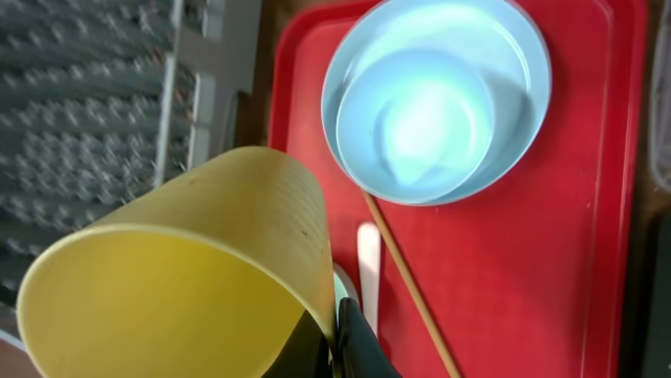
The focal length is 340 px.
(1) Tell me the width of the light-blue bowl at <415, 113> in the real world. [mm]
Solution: 126 mm
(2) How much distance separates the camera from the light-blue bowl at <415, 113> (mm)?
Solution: 301 mm
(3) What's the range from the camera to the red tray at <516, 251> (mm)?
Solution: 267 mm
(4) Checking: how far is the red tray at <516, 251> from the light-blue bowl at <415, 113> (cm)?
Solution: 14.0 cm
